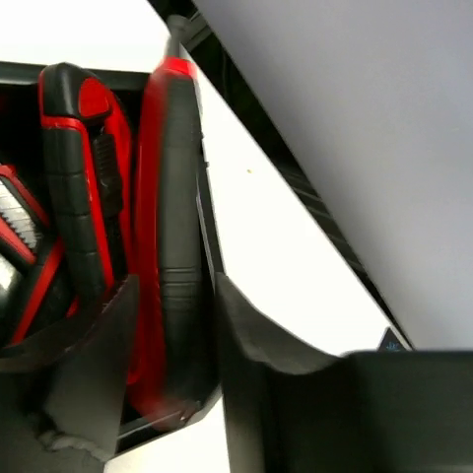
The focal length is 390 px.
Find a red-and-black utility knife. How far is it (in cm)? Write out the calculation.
Location: (87, 140)
Endpoints: (49, 185), (128, 178)
Apparent span = sqrt((128 - 49)^2 + (185 - 178)^2) = 79 px
Physical span ≈ 3.0 cm
Depth = focal length * physical span / apparent span = 390 * 3.0 / 79 = 14.8 cm
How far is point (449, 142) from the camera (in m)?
0.24
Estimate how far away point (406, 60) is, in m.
0.22
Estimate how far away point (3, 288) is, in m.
0.20
